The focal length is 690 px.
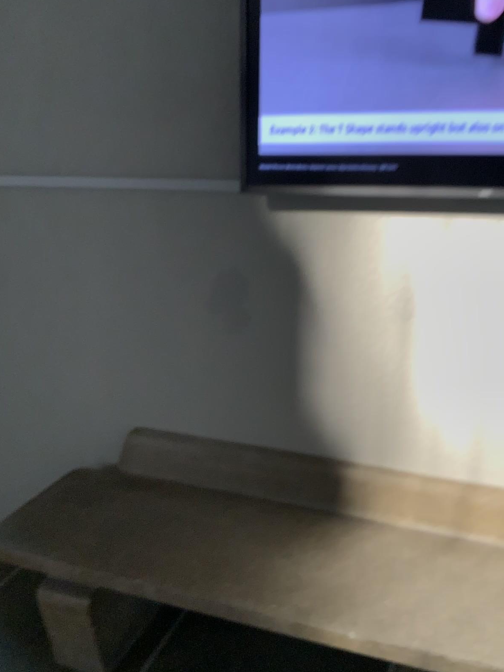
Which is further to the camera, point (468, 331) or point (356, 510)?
point (356, 510)

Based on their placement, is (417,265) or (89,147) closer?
(417,265)

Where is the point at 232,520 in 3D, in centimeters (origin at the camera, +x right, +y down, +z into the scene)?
(-6, 54, 202)

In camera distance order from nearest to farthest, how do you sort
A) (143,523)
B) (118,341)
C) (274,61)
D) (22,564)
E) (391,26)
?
(391,26)
(274,61)
(22,564)
(143,523)
(118,341)

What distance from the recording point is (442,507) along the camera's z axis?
1.95 m

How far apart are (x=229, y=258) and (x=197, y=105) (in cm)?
44

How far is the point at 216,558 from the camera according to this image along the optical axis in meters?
1.82

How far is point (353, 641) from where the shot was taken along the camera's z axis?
1550mm

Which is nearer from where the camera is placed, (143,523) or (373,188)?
(373,188)

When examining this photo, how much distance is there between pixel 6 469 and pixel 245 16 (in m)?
1.80

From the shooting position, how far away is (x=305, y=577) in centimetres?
175

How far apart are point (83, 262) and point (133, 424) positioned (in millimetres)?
566

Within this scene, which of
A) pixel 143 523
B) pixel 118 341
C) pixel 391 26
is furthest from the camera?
pixel 118 341

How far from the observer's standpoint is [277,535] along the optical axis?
76.3 inches

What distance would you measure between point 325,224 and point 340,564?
0.91 metres

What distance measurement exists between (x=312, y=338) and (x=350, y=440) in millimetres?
325

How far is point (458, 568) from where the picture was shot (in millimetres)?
1782

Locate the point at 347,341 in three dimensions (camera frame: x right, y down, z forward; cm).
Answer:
(27, 2, 197)

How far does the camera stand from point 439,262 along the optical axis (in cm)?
182

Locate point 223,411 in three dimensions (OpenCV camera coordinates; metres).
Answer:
(-0.09, 0.24, 2.18)

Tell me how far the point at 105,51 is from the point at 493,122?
1121 millimetres

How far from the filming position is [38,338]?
2376 mm

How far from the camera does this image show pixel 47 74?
210 cm
